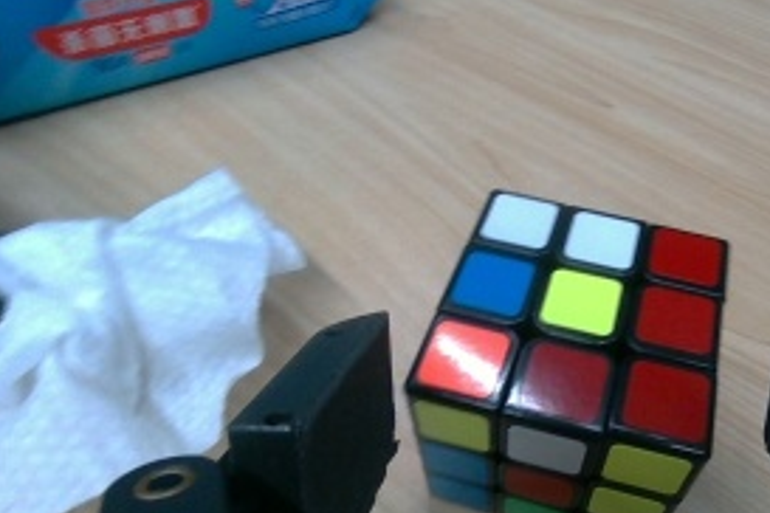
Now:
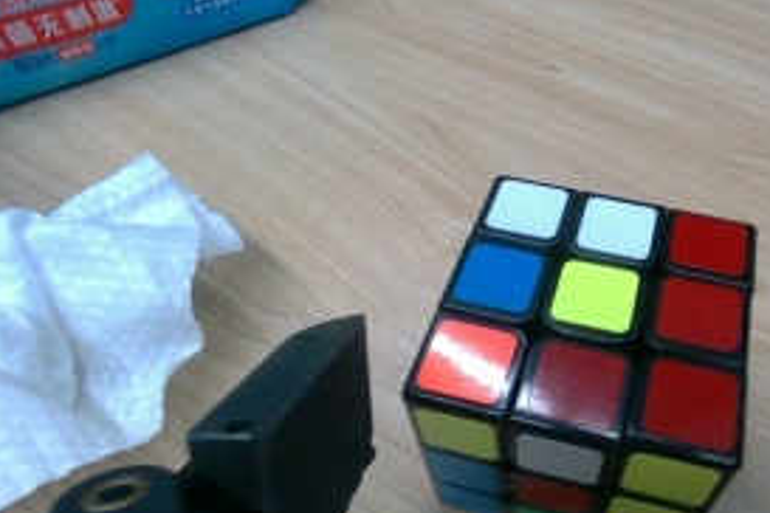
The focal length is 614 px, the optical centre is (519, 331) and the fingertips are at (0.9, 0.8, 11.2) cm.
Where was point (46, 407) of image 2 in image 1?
[118, 411]
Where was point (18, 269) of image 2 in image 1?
[101, 276]
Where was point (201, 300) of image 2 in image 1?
[267, 317]
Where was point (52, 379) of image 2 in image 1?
[120, 381]
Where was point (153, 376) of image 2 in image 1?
[214, 386]
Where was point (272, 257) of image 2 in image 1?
[329, 275]
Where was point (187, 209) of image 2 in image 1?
[255, 226]
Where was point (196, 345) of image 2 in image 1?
[256, 359]
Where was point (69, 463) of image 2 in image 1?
[134, 465]
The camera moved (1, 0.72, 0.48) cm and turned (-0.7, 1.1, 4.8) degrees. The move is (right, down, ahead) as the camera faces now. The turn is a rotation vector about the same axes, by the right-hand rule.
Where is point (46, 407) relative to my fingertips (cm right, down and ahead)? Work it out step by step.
In image 1: (118, 411)
Lens distortion: small
With the camera's turn undone = (118, 411) rotated by (0.7, -1.1, -4.8) degrees = (110, 438)
Parallax in x = 110 - 46 = 64 px
Pixels from centre = 110 - 519 = -409 px
Depth = (focal length × move right - pixels from centre × move ahead) / parallax = (614 × 1 - (-409) × 0.48) / 64 = (614 - (-196.32)) / 64 = 810.32 / 64 = 12.7 cm
Right of the camera = (x - centre x) × depth / focal length = (46 - 519) × 12.7 / 614 = -9.8 cm
Down from the camera = (y - centre y) × depth / focal length = (407 - 331) × 12.7 / 614 = 1.6 cm
From the fingertips = (right, down, depth) - fingertips = (-9.8, 1.6, 12.7) - (0.9, 0.8, 11.2) = (-10.7, 0.8, 1.5) cm
Between the fingers? no
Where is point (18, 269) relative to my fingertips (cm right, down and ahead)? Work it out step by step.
In image 1: (101, 276)
Lens distortion: small
With the camera's turn undone = (101, 276) rotated by (0.7, -1.1, -4.8) degrees = (80, 304)
Parallax in x = 80 - 18 = 62 px
Pixels from centre = 80 - 519 = -439 px
Depth = (focal length × move right - pixels from centre × move ahead) / parallax = (614 × 1 - (-439) × 0.48) / 62 = (614 - (-210.72)) / 62 = 824.72 / 62 = 13.3 cm
Right of the camera ≈ -11.0 cm
Down from the camera ≈ -1.4 cm
From the fingertips = (right, down, depth) - fingertips = (-11.0, -1.4, 13.3) - (0.9, 0.8, 11.2) = (-11.9, -2.2, 2.1) cm
Between the fingers? no
